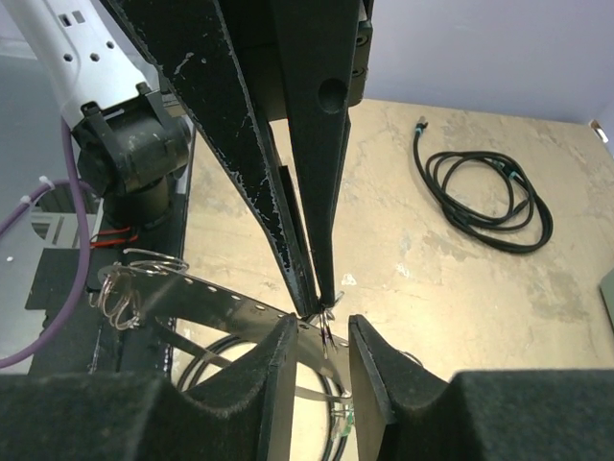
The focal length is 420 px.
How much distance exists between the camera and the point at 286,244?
0.134 meters

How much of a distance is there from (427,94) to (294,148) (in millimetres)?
666

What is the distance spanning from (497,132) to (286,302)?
19.19 inches

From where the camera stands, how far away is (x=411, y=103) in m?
0.691

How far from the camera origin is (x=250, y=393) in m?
0.073

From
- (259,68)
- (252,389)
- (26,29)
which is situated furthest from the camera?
(26,29)

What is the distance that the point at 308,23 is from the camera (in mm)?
94

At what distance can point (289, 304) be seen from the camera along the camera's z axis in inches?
17.20

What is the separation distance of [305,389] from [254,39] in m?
0.344

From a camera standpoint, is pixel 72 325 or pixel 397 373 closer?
pixel 397 373

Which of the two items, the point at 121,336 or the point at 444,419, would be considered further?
the point at 121,336

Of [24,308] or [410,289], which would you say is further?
[410,289]

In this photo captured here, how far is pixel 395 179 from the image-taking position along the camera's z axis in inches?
22.69

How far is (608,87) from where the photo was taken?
72.9 cm

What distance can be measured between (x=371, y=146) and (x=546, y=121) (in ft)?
1.238

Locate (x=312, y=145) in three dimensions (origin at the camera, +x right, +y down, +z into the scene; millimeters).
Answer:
(2, -23, 116)

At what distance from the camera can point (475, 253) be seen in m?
0.520

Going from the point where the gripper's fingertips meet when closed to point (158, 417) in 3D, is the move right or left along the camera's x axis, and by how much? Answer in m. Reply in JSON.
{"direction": "left", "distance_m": 0.018}

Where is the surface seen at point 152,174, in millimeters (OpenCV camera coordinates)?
(-133, -48, 367)

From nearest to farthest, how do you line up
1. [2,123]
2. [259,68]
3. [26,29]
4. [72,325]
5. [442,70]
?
[259,68] < [26,29] < [72,325] < [2,123] < [442,70]

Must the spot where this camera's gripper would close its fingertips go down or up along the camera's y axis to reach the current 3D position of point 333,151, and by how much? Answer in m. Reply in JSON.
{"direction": "up", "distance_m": 0.050}

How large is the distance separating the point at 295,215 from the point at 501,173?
579mm

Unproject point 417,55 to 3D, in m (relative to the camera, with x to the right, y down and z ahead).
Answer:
(0.176, -0.277, 0.653)

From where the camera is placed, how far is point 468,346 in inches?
17.37

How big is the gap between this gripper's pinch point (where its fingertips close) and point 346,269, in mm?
330

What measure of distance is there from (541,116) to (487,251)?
0.405 metres

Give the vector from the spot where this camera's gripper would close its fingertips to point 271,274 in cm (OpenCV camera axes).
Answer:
(-4.3, 1.9, 30.6)
